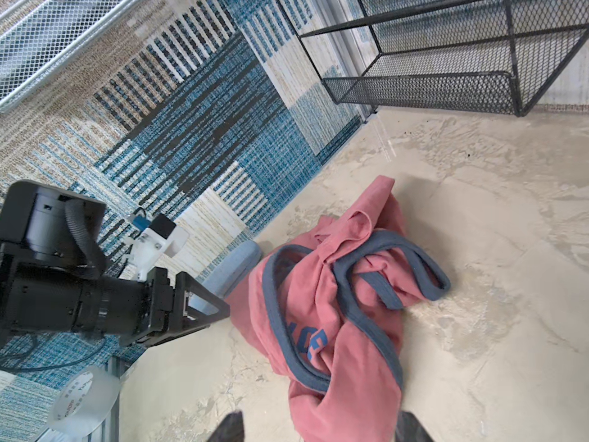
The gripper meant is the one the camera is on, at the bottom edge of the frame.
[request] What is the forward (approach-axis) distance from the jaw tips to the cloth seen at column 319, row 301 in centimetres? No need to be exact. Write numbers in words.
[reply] twenty centimetres
